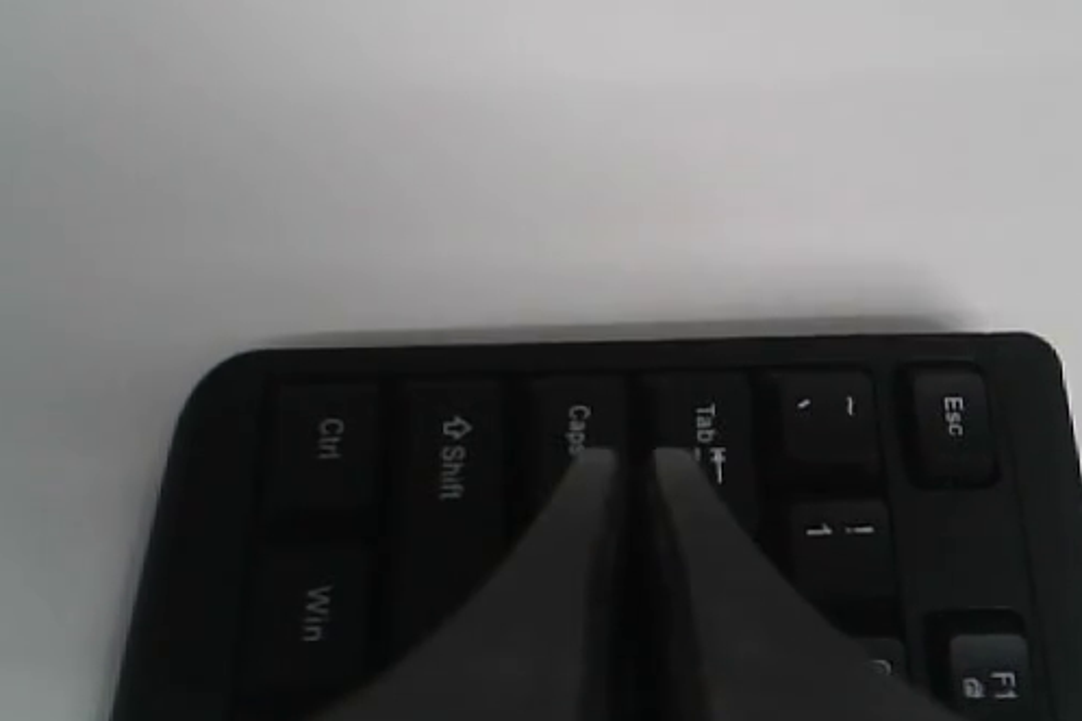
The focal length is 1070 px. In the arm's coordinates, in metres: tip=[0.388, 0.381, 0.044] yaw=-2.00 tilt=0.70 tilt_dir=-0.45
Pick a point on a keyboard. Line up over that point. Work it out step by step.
Keyboard: pixel (348, 489)
Where the gripper would land: (614, 608)
Error right in the picture ≈ -0.040 m
Error up in the picture ≈ 0.016 m
Picture right, in the arm's axes = (cos(yaw), sin(yaw)) = (cos(-2.00), sin(-2.00)) = (-0.416, -0.909)
Picture up, in the arm's axes = (-sin(yaw), cos(yaw)) = (0.909, -0.416)
Move = error right × picture right + error up × picture up = -0.040 × (-0.416, -0.909) + 0.016 × (0.909, -0.416) = (0.031, 0.030) m
New position = tip + move = (0.388, 0.381) + (0.031, 0.030) = (0.419, 0.411) m
Length of the move = √(0.031² + 0.030²) = 0.043 m
Lined up to begin with (within 0.02 m)? 0.043 ≥ 0.02, so no
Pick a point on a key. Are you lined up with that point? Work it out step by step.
Key: pixel (450, 489)
Where the gripper would land: (614, 608)
Error right in the picture ≈ -0.026 m
Error up in the picture ≈ 0.016 m
Picture right, in the arm's axes = (cos(yaw), sin(yaw)) = (cos(-2.00), sin(-2.00)) = (-0.416, -0.909)
Picture up, in the arm's axes = (-sin(yaw), cos(yaw)) = (0.909, -0.416)
Move = error right × picture right + error up × picture up = -0.026 × (-0.416, -0.909) + 0.016 × (0.909, -0.416) = (0.025, 0.017) m
New position = tip + move = (0.388, 0.381) + (0.025, 0.017) = (0.413, 0.398) m
Length of the move = √(0.025² + 0.017²) = 0.030 m
Lined up (within 0.02 m)? 0.030 ≥ 0.02, so no
